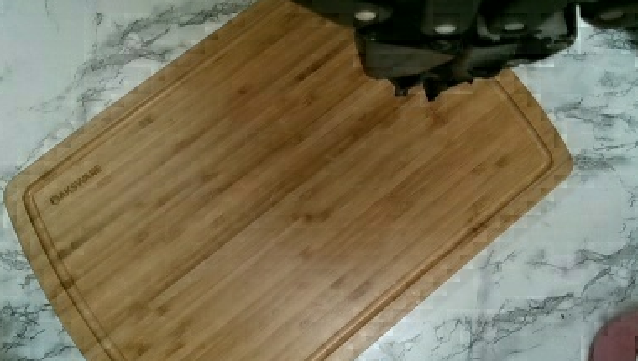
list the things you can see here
a wooden cutting board, a white and grey marbled surface, part of a black gripper, and a bit of something reddish-pink at the edge.
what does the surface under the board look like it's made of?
white marble, or a marble-look print
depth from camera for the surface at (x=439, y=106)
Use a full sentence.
In camera coordinates, the surface at (x=439, y=106) has a depth of 446 mm.
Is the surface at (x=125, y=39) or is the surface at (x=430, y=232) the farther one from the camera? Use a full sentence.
From the camera's viewpoint, the farther of the surface at (x=125, y=39) and the surface at (x=430, y=232) is the surface at (x=125, y=39).
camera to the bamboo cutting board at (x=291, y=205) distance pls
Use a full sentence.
The bamboo cutting board at (x=291, y=205) sits 431 mm from the camera.
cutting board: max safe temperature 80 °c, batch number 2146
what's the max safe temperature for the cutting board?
80 °c
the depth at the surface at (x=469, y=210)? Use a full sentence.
Seen from the camera, the surface at (x=469, y=210) lies at a depth of 425 mm.
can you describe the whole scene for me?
a brown wooden cutting board with a groove around its edge lies at an angle on a white surface with grey marble veins. a black gripper reaches in from the top and covers part of the board. a bit of something reddish-pink pokes in at the bottom right corner.
